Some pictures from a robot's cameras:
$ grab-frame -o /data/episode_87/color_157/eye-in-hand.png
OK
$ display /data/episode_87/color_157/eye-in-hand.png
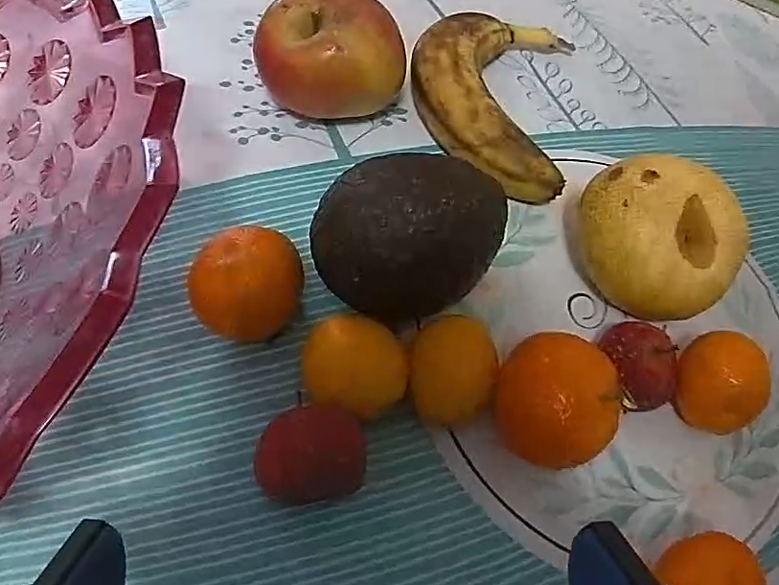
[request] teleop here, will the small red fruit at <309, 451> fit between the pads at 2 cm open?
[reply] No.
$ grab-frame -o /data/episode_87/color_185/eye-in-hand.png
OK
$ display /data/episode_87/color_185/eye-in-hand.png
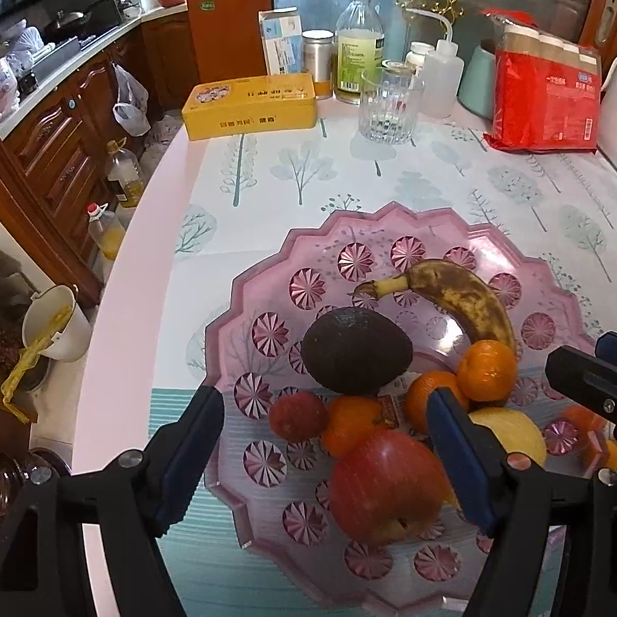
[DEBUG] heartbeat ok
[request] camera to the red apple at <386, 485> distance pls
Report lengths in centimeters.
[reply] 14.4 cm.
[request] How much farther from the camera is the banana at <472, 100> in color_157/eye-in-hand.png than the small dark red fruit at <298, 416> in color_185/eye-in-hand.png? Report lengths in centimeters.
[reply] 4.8 cm.
